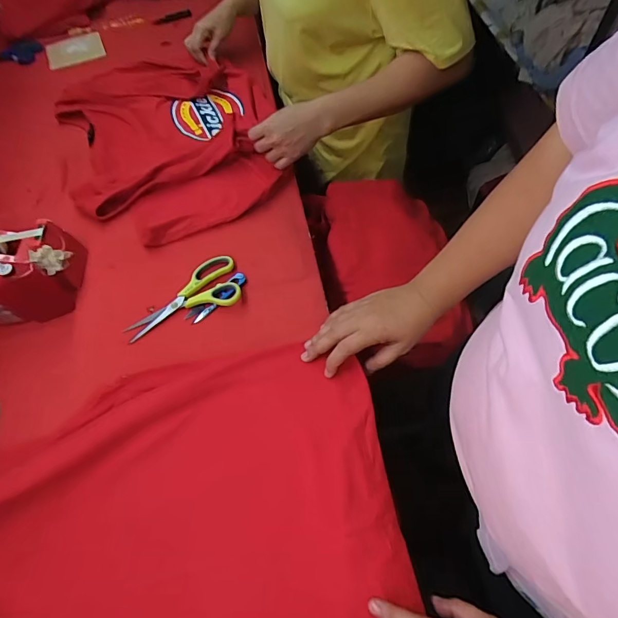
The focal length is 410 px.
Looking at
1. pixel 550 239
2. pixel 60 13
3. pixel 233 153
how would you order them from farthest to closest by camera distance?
pixel 60 13 → pixel 233 153 → pixel 550 239

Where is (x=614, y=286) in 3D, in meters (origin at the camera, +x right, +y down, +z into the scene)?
(0.137, -0.010, 0.184)

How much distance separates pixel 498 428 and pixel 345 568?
9.62 inches

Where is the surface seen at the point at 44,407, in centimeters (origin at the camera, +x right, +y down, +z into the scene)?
(-33.6, 12.6, 52.3)

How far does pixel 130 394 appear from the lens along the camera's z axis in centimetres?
52.8

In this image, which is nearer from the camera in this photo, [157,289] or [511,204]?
[511,204]

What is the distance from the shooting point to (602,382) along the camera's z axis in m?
0.19

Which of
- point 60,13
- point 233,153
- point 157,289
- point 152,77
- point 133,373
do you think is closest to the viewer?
point 133,373

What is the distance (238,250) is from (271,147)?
0.18 m

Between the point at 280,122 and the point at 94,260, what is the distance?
0.37 m

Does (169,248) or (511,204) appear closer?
(511,204)

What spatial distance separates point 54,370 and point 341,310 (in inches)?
15.45

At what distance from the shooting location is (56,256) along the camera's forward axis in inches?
22.94

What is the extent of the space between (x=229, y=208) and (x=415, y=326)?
372 mm

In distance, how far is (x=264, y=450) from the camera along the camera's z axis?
19.33 inches

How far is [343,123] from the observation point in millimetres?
655

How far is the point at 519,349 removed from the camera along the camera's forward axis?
0.859 ft

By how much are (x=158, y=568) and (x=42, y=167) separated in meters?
0.71

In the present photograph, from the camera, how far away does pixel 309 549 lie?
0.44 metres

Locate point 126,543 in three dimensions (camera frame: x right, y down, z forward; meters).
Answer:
(-0.204, 0.261, 0.459)

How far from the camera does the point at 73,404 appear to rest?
0.53m

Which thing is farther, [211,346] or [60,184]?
[60,184]

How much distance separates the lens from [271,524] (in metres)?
0.45
